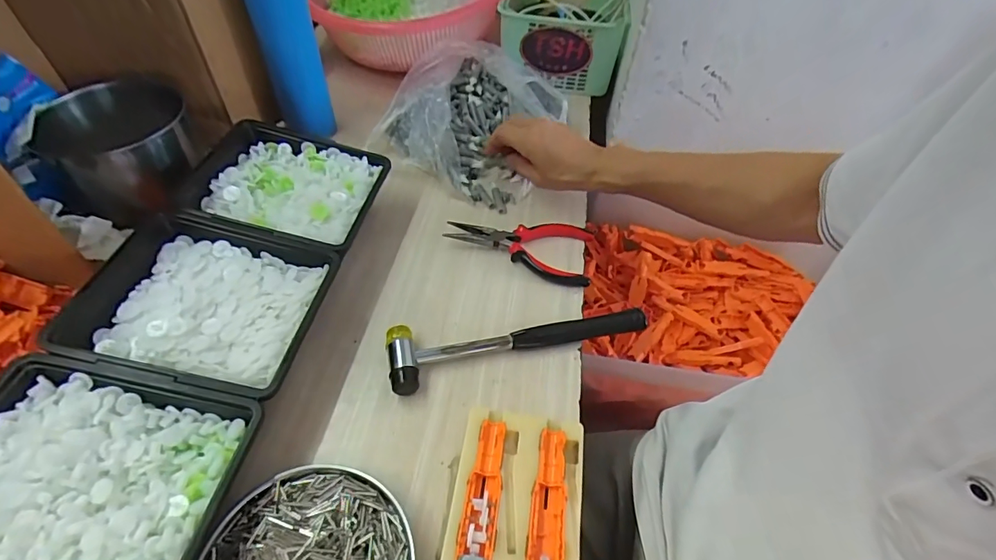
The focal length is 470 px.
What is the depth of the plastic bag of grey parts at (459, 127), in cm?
59.6
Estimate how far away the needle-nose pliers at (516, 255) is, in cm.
50.4
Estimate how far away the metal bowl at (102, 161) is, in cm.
48.5
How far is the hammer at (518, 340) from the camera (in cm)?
42.8
